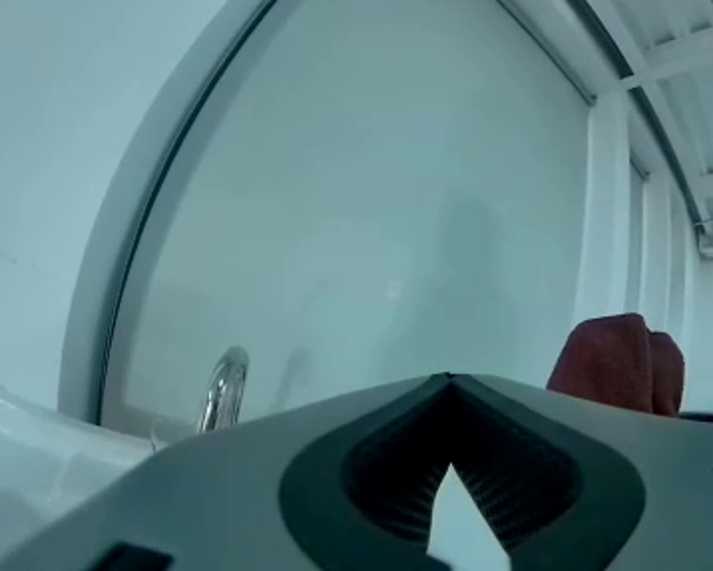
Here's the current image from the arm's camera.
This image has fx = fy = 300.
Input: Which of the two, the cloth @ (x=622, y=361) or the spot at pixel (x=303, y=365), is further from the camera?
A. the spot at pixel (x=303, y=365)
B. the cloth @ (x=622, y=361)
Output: A.
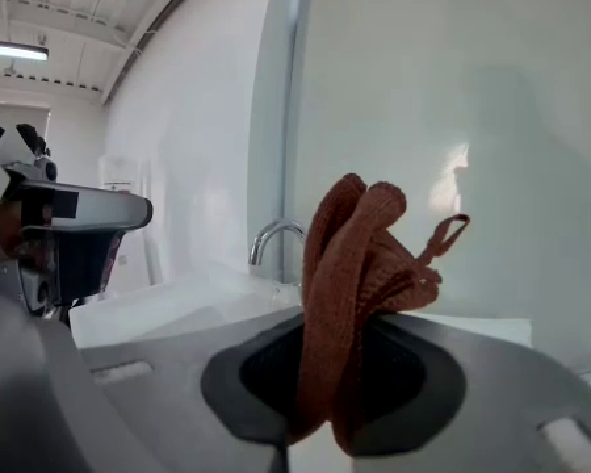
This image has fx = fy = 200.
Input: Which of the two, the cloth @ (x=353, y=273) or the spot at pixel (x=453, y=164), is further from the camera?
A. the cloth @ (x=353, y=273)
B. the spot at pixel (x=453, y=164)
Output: B.
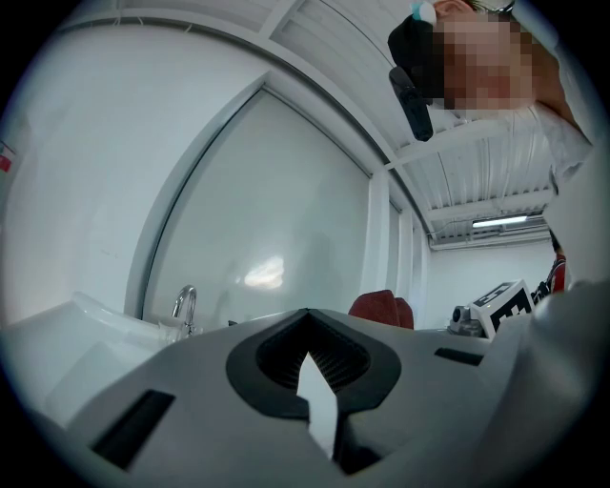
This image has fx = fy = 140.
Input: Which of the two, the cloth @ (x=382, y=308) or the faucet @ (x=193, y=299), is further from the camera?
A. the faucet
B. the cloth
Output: A.
